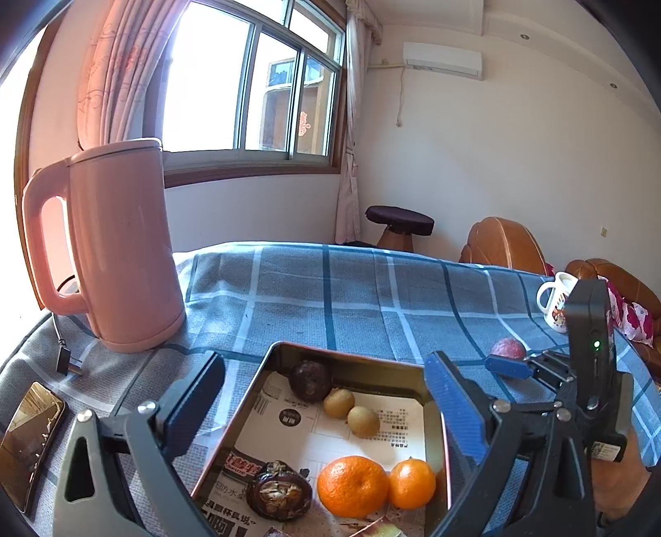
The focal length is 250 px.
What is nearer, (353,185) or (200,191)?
(200,191)

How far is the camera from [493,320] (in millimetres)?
368

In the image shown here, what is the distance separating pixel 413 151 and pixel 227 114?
180.5 centimetres

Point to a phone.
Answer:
[31,442]

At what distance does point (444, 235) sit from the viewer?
231.3 cm

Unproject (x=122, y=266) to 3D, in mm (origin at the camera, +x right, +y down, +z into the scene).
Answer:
(-213, -17, 205)

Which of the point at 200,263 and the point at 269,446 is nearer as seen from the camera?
the point at 269,446

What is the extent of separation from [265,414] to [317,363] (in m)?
0.07

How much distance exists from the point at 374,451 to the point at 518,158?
105.74 inches

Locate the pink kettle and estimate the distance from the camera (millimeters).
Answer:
(120, 248), 199 millimeters

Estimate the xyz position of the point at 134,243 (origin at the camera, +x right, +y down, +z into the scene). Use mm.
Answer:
(-201, -42, 211)

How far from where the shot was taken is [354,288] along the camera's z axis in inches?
14.61

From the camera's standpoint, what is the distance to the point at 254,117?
127.6 centimetres

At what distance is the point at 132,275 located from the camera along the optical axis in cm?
21.8

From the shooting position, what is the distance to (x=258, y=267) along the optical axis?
36.4cm

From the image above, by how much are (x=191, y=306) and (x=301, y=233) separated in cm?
173.4

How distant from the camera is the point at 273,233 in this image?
65.86 inches

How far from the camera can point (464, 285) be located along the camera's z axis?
40.1 cm

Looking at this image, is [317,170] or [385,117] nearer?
[317,170]
